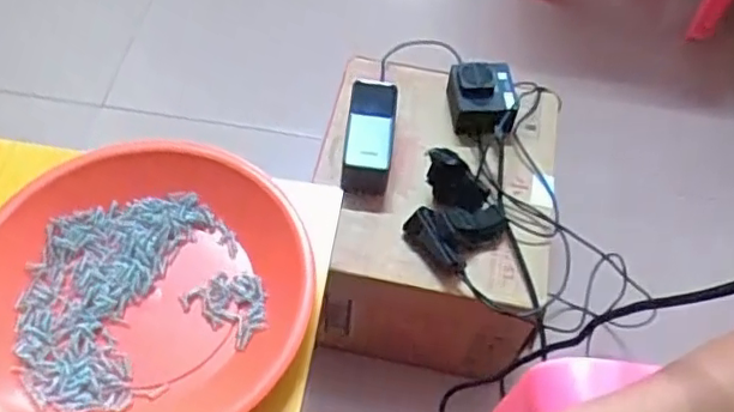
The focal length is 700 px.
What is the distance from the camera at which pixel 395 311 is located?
0.80 meters

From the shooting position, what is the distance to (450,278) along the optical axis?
731mm

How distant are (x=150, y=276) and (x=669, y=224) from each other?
112.7 cm

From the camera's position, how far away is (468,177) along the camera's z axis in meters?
0.77

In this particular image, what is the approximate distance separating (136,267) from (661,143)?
106.9 cm

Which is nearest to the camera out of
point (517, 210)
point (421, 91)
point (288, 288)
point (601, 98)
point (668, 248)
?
point (288, 288)

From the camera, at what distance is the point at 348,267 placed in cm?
73.8

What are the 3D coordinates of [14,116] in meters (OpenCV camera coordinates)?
(-0.635, -0.161, 1.256)

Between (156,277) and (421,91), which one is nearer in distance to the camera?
(156,277)

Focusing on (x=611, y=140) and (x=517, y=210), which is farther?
(x=611, y=140)

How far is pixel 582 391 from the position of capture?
0.41 meters

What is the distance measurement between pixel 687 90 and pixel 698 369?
1.24 m

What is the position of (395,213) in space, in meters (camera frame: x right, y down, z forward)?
(0.032, 0.009, 0.785)

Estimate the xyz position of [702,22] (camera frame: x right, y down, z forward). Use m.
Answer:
(0.624, -0.343, 1.297)

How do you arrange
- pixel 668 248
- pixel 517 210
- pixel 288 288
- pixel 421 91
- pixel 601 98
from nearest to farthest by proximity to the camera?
pixel 288 288 < pixel 517 210 < pixel 421 91 < pixel 601 98 < pixel 668 248

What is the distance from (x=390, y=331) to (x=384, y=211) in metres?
0.15

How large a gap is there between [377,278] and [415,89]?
0.863 ft

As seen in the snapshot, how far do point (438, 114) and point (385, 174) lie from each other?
0.480ft

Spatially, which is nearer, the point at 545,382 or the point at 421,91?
the point at 545,382

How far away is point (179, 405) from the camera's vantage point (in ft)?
1.23

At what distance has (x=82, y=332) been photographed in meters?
0.40

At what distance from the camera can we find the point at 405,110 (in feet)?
2.77

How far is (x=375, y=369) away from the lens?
0.94m
